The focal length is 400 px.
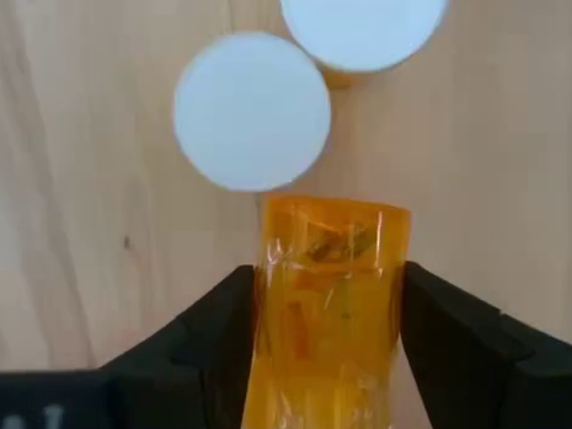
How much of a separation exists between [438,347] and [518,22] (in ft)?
0.483

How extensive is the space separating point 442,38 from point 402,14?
7.4cm

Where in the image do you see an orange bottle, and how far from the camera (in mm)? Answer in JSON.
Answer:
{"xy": [331, 301], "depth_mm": 96}

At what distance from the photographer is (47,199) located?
18.6 centimetres

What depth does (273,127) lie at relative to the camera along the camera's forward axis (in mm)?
110

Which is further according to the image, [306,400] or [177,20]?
[177,20]

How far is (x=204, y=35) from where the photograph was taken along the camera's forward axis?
17.0 cm

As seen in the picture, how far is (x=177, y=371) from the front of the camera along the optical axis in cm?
5.6

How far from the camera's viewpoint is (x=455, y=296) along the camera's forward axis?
0.083m

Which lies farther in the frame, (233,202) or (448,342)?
(233,202)

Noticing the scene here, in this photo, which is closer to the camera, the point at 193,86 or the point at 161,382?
the point at 161,382

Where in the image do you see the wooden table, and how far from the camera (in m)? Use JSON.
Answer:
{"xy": [44, 180], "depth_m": 0.184}

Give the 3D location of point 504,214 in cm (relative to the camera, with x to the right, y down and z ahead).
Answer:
(9.6, 0.0, 17.3)

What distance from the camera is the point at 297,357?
9.7 cm

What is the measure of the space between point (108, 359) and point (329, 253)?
153 millimetres

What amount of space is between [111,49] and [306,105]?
0.112 metres

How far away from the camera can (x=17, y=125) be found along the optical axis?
18.1 centimetres

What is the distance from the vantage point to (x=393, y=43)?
103 millimetres

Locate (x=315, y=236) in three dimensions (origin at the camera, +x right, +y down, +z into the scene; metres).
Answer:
(0.007, 0.005, 0.096)
